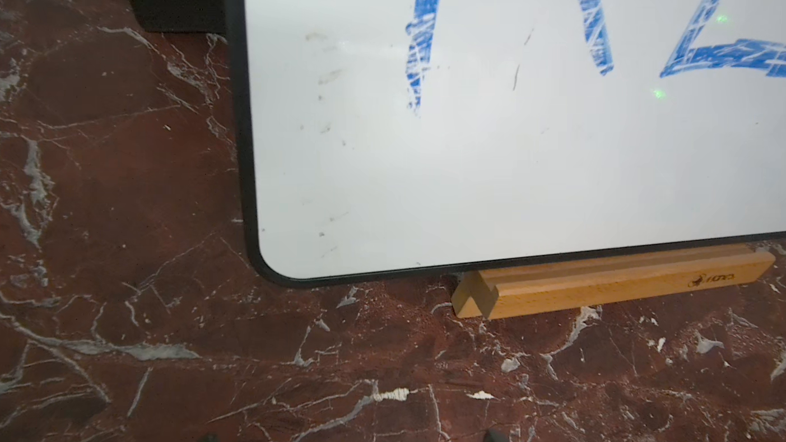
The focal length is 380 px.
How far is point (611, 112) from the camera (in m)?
0.155
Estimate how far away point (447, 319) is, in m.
0.235
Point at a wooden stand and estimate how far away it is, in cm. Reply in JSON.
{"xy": [513, 292], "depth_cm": 18.2}
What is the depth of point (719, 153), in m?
0.185
